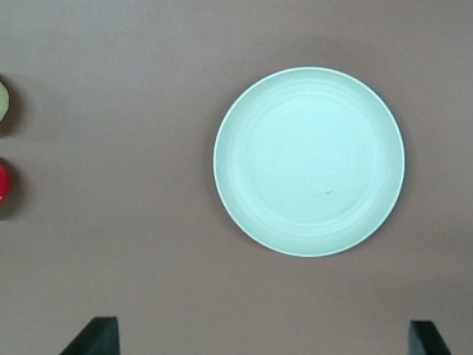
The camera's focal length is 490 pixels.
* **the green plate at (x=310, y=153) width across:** 0.224m
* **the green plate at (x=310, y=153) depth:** 0.595m
